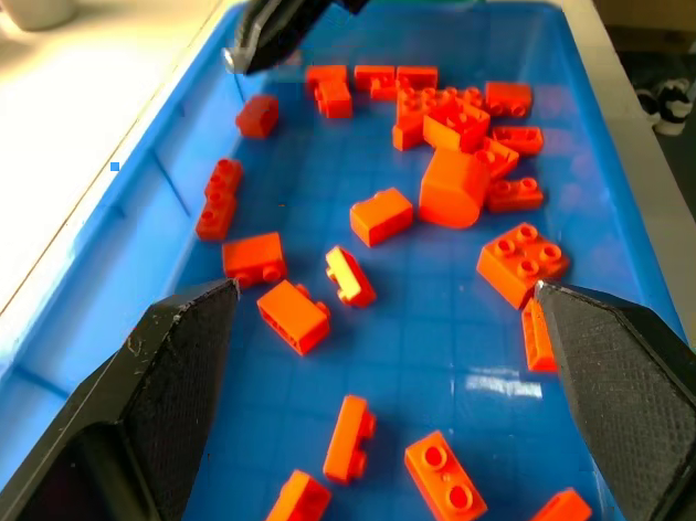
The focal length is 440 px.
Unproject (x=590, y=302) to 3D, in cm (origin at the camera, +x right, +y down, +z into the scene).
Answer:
(4.4, 0.8, 7.8)

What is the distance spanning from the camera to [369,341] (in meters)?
0.199

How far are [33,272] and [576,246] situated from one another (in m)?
0.273

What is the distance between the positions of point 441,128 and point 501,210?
0.062 meters

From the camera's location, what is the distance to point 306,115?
305 mm

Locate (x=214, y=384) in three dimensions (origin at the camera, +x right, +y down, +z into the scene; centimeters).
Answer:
(-2.5, 2.3, 8.1)

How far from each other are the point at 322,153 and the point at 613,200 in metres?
0.169

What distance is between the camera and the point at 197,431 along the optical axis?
0.072m

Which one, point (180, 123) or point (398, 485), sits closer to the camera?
point (398, 485)

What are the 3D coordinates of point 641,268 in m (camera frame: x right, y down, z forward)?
(0.104, 0.003, 0.153)

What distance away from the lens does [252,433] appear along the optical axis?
0.580 feet

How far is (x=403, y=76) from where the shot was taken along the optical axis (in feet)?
1.009

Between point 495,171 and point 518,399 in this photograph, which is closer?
point 518,399

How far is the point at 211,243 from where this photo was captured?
0.237 metres

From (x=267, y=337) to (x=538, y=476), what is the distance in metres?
0.125

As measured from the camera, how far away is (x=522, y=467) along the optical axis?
0.539 feet

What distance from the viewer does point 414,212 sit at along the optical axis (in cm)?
24.5

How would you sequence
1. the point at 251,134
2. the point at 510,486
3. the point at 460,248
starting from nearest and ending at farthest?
the point at 510,486
the point at 460,248
the point at 251,134

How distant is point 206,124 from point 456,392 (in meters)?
0.201

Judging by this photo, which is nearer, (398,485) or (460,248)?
(398,485)

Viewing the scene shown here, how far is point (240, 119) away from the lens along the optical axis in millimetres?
285

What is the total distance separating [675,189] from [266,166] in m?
0.248

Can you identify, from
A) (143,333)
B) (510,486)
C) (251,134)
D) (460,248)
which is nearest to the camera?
(143,333)
